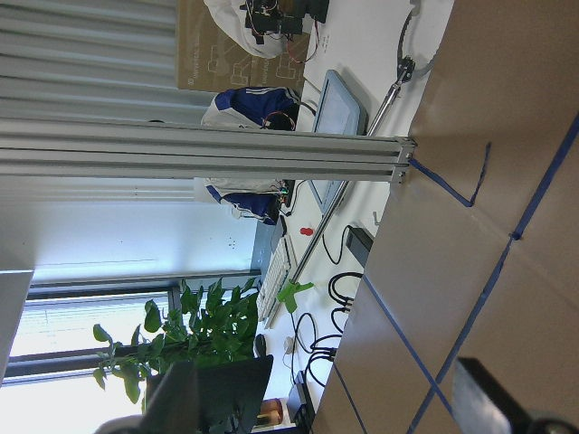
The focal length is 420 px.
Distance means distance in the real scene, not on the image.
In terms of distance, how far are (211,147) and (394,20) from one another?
0.494 metres

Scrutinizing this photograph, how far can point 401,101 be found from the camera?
77.8 centimetres

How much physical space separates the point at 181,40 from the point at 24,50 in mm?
1130

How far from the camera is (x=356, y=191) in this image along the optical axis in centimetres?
93.7

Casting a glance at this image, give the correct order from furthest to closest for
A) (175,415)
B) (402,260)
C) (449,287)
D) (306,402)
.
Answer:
(306,402)
(402,260)
(449,287)
(175,415)

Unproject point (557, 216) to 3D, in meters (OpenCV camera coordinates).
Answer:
(0.260, 0.000, 0.409)

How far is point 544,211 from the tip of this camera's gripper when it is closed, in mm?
363

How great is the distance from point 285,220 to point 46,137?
973mm

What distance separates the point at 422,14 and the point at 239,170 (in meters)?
0.442

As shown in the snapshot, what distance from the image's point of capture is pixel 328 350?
3.186 ft

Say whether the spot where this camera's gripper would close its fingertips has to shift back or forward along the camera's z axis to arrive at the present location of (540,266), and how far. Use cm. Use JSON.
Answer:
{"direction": "forward", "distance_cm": 26.6}

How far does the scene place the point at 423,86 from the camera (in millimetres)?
719

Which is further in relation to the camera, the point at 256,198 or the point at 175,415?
the point at 256,198

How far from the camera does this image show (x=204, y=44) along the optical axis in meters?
2.720

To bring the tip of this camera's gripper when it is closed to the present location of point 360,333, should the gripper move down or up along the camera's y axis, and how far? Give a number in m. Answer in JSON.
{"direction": "down", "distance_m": 0.158}

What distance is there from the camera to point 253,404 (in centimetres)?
117.3

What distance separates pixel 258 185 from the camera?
66.87 inches

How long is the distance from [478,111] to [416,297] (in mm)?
276

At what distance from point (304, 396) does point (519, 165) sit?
0.961 metres

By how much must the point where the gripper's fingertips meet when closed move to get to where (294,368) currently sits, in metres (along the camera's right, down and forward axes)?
(-0.002, 0.419, 1.164)

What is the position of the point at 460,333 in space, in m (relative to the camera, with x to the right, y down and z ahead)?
(0.216, 0.148, 0.536)

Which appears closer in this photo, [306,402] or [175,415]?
[175,415]

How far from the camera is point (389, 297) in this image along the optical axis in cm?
69.1

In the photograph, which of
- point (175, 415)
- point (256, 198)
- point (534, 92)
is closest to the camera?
point (175, 415)

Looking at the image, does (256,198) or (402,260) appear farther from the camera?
(256,198)

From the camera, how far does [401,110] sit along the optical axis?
30.65 inches

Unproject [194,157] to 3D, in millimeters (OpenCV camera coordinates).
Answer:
(-119, -73, 519)
